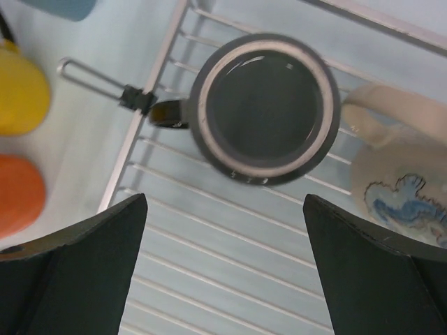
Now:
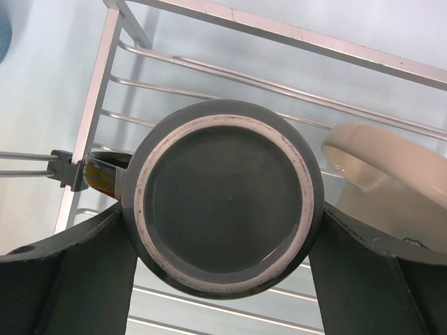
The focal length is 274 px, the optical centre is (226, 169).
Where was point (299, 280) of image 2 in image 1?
hidden
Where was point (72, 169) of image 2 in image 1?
[143, 98]
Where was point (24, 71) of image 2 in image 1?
[104, 25]
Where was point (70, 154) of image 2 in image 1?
[140, 89]
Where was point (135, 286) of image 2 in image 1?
[170, 215]
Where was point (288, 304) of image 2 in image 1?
[299, 252]
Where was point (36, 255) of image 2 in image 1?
on the gripper
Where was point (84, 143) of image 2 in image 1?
[155, 77]
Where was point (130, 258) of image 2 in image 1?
on the gripper
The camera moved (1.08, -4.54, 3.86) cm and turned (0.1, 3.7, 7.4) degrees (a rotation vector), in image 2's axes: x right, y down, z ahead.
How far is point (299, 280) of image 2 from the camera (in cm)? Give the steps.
Same point in image 1: hidden, so can't triangulate
Depth by eye ~ 24.2 cm
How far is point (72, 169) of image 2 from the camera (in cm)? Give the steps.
Same point in image 1: (143, 98)
Lens distortion: small
Corrected for the turn = (143, 98) rotated by (-0.1, -3.7, -7.4) degrees = (115, 110)
Shift in y = 110 - 169 = -59 px
Pixels from centre = 110 - 169 = -59 px
Depth = (focal length * move down - pixels from centre * move ahead) / shift = (274 * (-4.54) - (-59) * 3.86) / (-59) = (-1243.96 - (-227.74)) / (-59) = -1016.22 / (-59) = 17.2 cm
